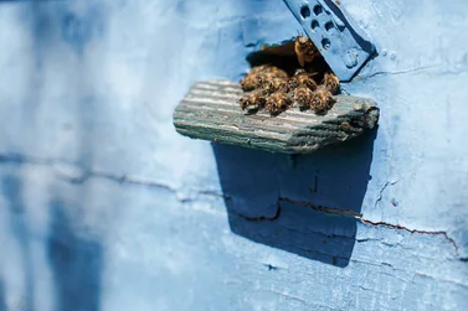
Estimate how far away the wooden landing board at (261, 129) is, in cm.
58.6
